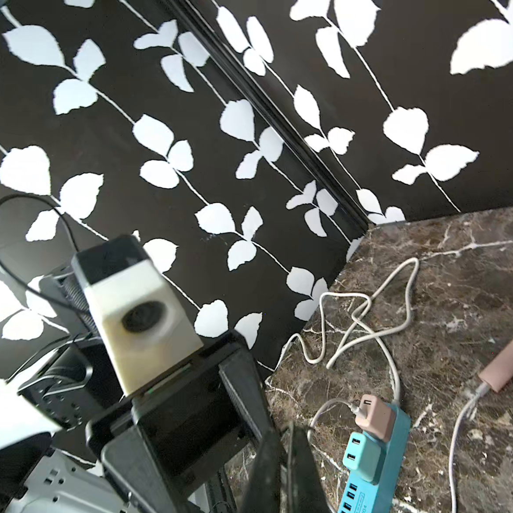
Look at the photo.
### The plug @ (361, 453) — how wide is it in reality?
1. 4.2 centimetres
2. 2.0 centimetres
1. 4.2 centimetres

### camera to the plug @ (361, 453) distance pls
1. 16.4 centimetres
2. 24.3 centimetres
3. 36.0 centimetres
3. 36.0 centimetres

